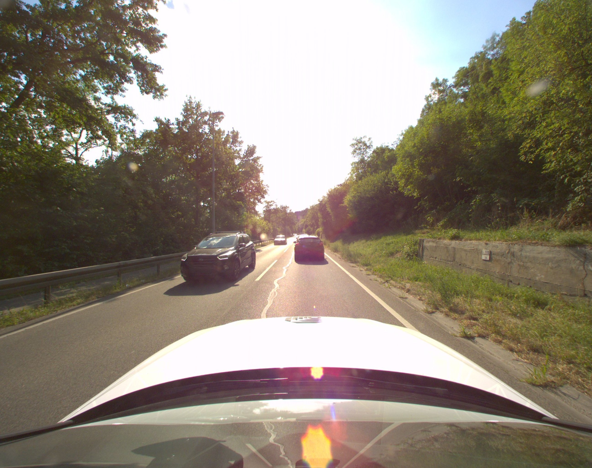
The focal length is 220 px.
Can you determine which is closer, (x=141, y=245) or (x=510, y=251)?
(x=510, y=251)

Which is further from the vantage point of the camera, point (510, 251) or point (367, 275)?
point (367, 275)

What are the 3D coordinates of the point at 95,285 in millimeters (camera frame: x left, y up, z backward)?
(6438, -1652, -6955)

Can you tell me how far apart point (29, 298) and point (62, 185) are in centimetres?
420

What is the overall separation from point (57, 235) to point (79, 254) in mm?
1048

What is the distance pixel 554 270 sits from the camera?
4.19m

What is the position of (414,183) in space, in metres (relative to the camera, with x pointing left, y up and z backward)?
(-6.34, 2.68, -12.32)

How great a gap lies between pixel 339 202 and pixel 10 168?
2676 cm

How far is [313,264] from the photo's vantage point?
1095 cm

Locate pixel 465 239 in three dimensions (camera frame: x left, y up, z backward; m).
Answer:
(-5.18, -0.21, -6.94)

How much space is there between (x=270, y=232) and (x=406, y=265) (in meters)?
56.7

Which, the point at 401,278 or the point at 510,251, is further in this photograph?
the point at 401,278

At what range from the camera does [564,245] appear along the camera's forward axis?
4084mm

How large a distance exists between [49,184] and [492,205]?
17070 mm

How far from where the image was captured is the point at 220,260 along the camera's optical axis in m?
9.22

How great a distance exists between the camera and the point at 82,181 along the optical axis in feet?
28.2

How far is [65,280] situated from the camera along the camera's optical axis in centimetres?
545

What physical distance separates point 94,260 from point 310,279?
10.1m

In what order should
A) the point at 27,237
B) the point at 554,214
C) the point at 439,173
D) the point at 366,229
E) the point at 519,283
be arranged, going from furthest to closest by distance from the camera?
the point at 366,229, the point at 439,173, the point at 27,237, the point at 554,214, the point at 519,283

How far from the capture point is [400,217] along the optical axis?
1780 centimetres

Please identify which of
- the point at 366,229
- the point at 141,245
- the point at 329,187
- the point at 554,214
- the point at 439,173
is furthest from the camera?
the point at 329,187

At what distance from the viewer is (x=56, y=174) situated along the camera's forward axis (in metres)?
8.28

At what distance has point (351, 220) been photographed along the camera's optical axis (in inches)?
1027
